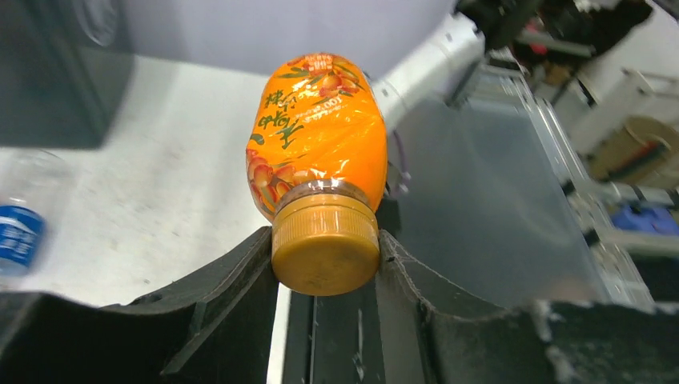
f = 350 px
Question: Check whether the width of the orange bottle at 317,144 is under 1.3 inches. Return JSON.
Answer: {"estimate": false}

